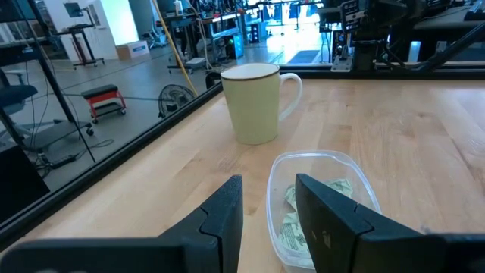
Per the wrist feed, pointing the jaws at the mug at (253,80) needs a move up.
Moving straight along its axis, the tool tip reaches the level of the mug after 10 inches.
